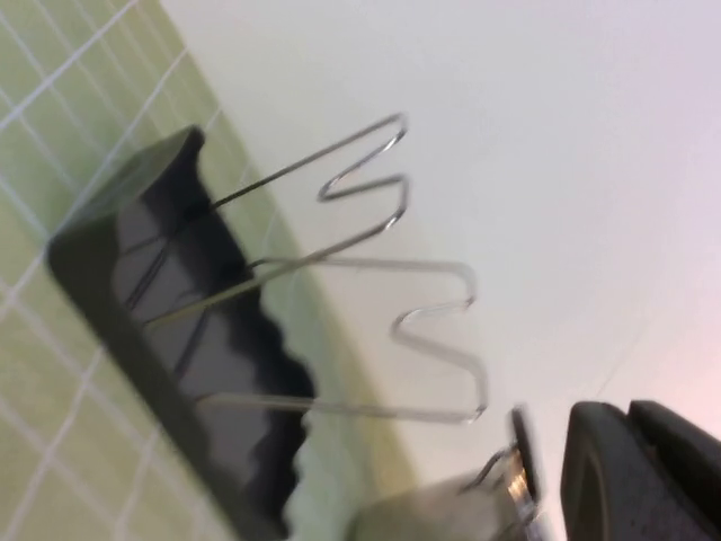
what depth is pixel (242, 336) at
Estimated at 19.2 inches.
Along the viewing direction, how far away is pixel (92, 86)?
Looks like 16.4 inches.
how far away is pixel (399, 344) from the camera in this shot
Its depth is about 27.5 inches.
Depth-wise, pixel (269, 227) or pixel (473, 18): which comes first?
Looks like pixel (473, 18).
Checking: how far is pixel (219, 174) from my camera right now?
I'd estimate 21.5 inches.
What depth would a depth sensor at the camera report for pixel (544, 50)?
Roughly 20.8 inches from the viewpoint.
